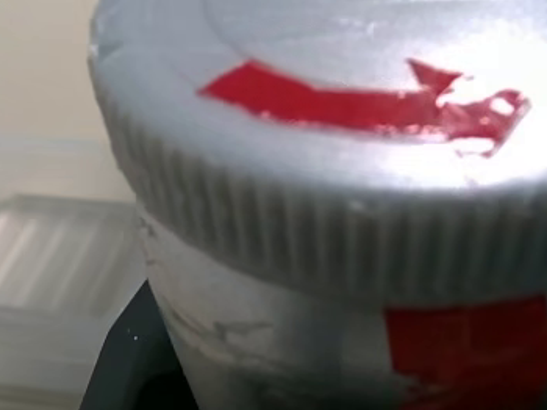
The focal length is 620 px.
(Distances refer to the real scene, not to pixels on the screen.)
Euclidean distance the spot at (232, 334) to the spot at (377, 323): 0.6 inches
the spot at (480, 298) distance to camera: 2.1 inches
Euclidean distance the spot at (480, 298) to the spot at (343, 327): 0.5 inches
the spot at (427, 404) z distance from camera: 2.4 inches
